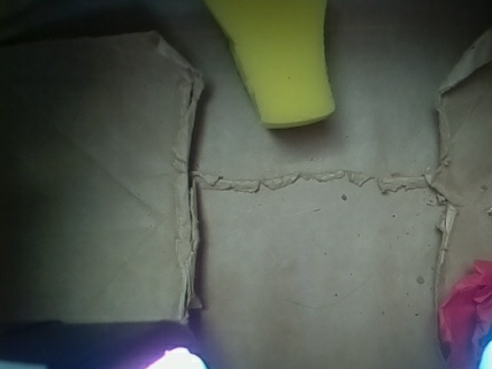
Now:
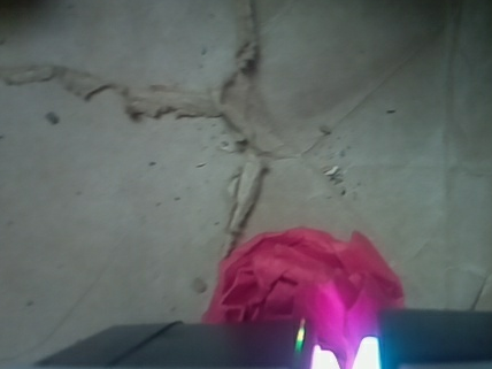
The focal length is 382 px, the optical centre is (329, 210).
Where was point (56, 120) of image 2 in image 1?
[345, 198]
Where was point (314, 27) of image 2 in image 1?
[476, 132]
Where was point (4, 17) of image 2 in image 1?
[307, 145]
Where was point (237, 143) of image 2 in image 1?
[440, 201]
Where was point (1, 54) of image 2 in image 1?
[310, 165]
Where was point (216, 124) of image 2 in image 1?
[426, 191]
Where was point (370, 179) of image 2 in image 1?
out of view
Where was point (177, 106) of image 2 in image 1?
[406, 184]
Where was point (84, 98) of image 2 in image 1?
[359, 185]
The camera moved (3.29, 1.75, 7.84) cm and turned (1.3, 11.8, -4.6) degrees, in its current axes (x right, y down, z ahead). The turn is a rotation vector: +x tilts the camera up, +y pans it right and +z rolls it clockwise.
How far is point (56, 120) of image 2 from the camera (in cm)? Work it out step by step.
Same point in image 1: (345, 198)
Lens distortion: too large to triangulate
Estimated depth ≈ 7.9 cm
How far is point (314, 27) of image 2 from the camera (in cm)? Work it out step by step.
Same point in image 1: (476, 132)
Lens distortion: small
Corrected for the turn = (476, 132) rotated by (-1.3, -11.8, 4.6) degrees = (396, 153)
Shift in y = 153 − 27 = 126 px
Pixels from centre = 153 − 210 = -57 px
Depth = (focal length × move down − pixels from centre × move ahead) ÷ shift = (382 × 1.75 − (-57) × 7.84) ÷ 126 = (668.5 − (-446.88)) ÷ 126 = 1115.38 ÷ 126 = 8.9 cm
